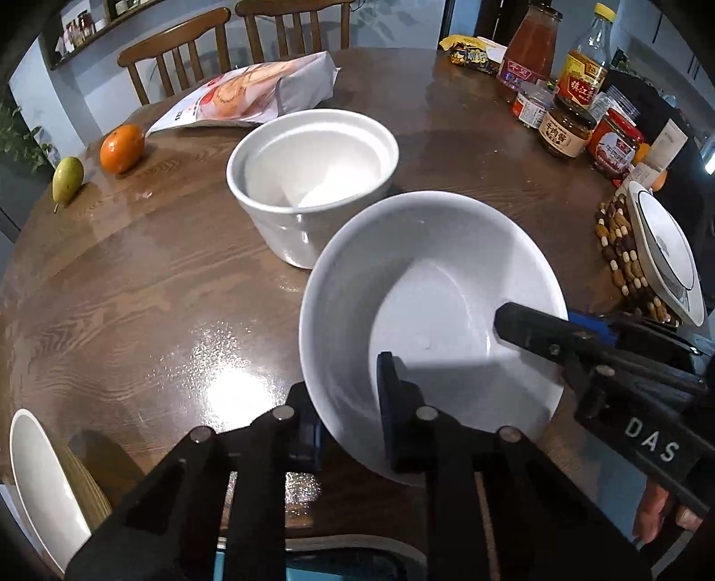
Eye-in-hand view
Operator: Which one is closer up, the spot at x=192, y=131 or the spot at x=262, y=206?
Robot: spot at x=262, y=206
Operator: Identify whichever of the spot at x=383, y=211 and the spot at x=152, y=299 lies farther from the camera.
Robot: spot at x=152, y=299
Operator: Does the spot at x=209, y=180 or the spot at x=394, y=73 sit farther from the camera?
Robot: spot at x=394, y=73
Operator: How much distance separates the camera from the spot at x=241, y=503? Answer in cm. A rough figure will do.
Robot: 4
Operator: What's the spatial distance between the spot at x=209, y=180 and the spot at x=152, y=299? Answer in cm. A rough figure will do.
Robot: 11
